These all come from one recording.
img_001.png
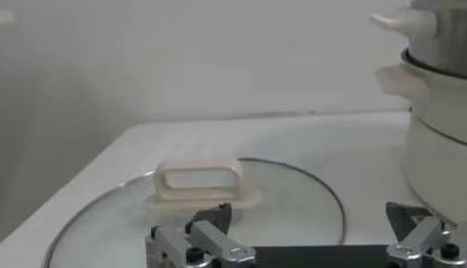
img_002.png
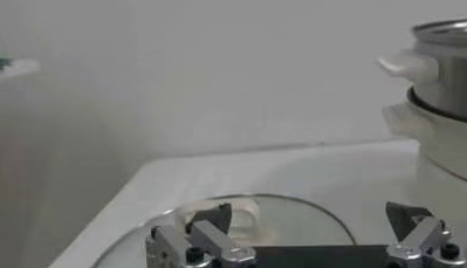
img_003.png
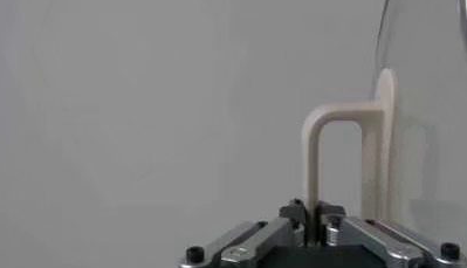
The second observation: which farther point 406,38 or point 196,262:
point 406,38
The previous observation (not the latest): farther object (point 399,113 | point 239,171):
point 239,171
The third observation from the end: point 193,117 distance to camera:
71.8 centimetres
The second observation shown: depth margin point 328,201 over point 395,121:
12.8 centimetres
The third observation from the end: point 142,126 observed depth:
71.7 centimetres
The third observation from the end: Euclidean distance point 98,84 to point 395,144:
51.5 centimetres
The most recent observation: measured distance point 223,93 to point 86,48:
19.7 centimetres
